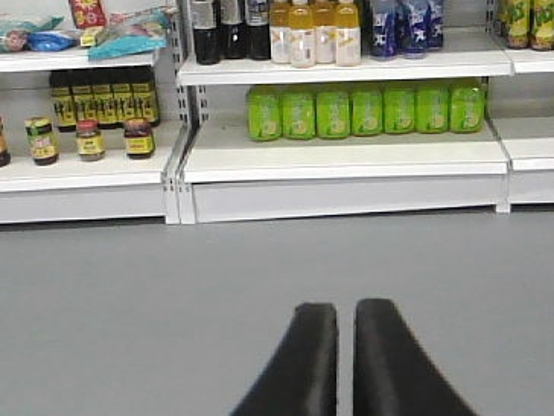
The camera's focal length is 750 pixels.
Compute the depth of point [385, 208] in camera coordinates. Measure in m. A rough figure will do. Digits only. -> 2.1
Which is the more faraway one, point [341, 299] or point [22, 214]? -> point [22, 214]
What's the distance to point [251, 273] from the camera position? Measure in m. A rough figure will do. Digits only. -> 1.9
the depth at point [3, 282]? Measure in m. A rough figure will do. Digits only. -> 1.9
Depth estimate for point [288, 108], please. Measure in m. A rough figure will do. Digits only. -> 2.1
